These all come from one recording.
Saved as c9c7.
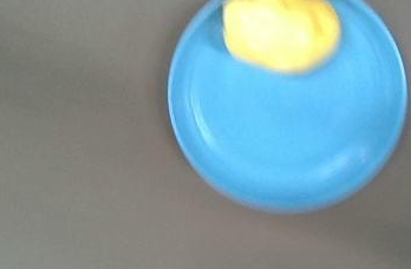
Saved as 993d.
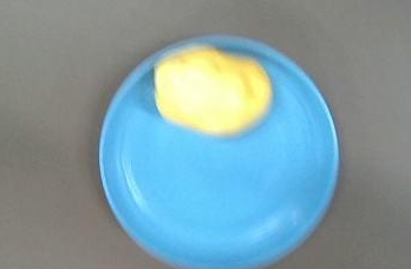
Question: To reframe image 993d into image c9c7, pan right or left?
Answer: left

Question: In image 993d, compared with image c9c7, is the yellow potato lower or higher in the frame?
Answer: lower

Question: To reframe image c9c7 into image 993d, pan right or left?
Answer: right

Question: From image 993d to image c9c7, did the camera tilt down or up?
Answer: down

